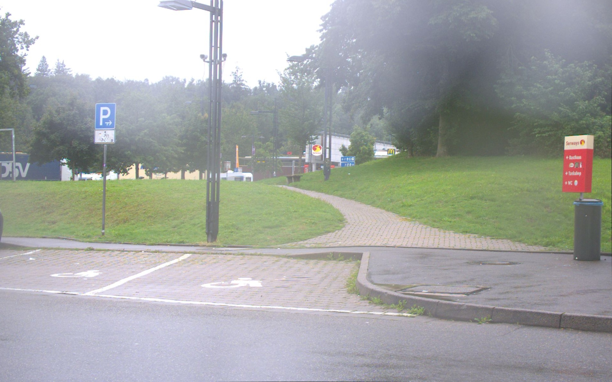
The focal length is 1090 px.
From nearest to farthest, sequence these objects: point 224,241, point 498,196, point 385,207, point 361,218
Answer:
point 224,241 → point 361,218 → point 498,196 → point 385,207

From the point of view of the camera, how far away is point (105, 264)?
19120 mm

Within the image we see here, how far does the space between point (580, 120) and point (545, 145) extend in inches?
119

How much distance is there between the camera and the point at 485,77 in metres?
49.7

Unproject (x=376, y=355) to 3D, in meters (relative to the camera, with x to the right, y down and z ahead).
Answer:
(0.61, 1.43, 9.30)

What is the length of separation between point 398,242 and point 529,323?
10.5 meters

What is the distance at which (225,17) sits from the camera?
23241mm

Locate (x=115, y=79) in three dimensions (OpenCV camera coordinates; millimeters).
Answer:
(-4335, -2479, 25159)

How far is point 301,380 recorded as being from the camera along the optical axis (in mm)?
8139

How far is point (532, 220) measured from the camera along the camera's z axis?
26717mm

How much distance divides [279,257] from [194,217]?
7.68m

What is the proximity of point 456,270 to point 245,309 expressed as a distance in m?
4.12

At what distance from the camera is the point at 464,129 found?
149ft

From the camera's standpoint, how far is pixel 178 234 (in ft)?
83.3

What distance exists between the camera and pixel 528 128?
44005 mm

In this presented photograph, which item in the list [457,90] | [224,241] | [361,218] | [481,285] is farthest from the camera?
[457,90]

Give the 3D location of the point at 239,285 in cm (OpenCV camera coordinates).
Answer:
(-93, 142, 1579)

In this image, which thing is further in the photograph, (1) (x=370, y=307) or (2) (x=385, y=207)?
(2) (x=385, y=207)

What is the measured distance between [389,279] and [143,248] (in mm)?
8739

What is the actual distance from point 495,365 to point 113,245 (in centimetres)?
1569

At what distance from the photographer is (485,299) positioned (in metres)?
12.3

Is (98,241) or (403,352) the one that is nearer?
(403,352)

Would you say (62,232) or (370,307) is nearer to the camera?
(370,307)
